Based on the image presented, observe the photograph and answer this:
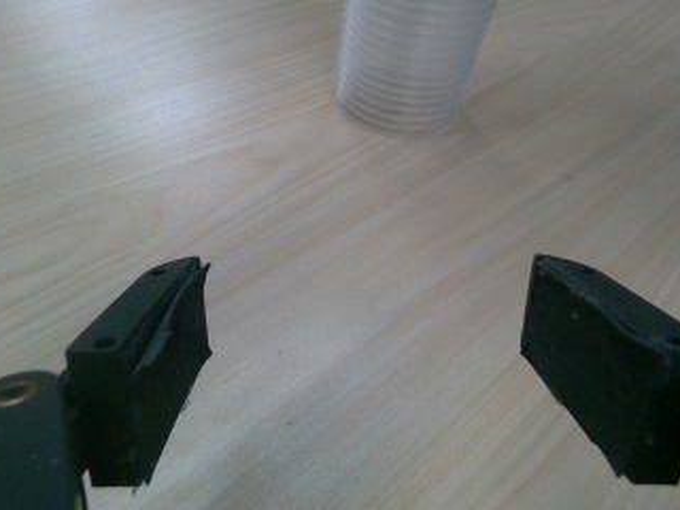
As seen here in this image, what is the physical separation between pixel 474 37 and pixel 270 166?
11.2 cm

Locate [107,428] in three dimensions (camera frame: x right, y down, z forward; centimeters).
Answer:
(-3.4, 2.5, 6.5)

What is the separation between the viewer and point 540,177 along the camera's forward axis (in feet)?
0.78

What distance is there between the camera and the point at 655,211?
234 millimetres

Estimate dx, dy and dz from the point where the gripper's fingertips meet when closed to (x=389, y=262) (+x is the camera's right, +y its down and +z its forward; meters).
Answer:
(0.015, -0.005, 0.078)

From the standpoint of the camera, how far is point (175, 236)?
18.5 cm

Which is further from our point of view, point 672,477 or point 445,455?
point 445,455

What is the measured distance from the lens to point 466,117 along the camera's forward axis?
26.3 cm

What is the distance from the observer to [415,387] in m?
0.16

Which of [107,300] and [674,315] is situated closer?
[107,300]

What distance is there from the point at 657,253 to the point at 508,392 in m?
0.11

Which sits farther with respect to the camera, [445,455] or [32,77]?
[32,77]

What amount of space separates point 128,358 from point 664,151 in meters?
0.30

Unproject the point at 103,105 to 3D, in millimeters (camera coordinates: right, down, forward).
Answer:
(-121, -76, 229)

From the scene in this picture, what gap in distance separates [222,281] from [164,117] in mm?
106

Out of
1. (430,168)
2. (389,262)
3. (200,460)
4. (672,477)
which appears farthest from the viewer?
(430,168)

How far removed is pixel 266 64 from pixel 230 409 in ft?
0.67

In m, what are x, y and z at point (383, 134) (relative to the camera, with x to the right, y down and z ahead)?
(0.022, -0.063, 0.243)

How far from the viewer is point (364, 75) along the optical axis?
0.23m

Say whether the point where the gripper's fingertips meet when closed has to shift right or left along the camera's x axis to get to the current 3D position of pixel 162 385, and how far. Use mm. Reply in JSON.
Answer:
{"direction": "left", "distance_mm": 34}

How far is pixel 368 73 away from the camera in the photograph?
0.22m

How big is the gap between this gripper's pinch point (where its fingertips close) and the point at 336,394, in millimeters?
56

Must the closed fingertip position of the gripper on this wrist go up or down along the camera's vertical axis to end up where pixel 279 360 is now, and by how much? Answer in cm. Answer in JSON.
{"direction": "down", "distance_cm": 2.9}

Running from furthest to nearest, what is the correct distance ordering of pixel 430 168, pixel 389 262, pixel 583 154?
1. pixel 583 154
2. pixel 430 168
3. pixel 389 262

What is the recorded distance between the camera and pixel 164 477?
0.433 feet

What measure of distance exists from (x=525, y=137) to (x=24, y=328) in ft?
0.83

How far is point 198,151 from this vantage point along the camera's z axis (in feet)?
0.71
